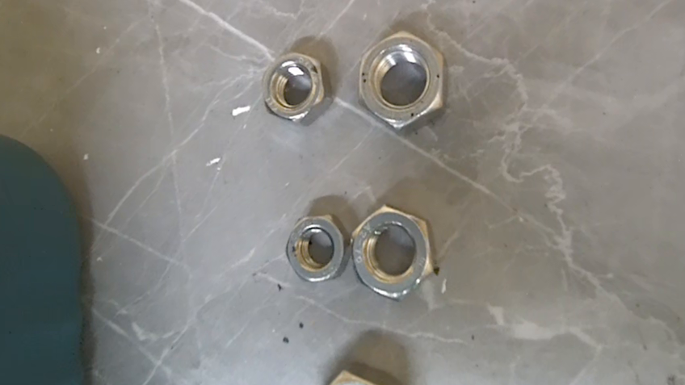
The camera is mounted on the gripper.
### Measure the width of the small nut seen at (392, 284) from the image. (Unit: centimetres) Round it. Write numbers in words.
Two centimetres

